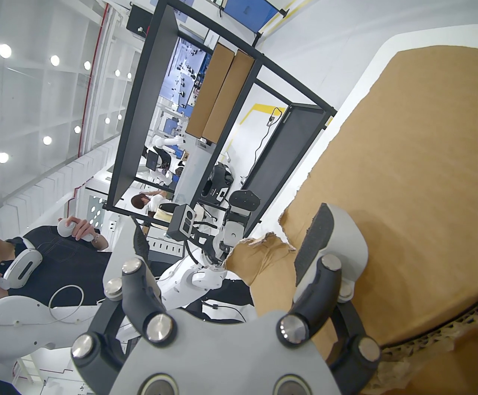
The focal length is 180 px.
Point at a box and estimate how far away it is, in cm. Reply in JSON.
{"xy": [223, 57], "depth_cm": 56.2}
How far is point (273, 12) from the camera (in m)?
2.75
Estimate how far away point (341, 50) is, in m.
1.36
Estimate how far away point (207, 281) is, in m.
0.42
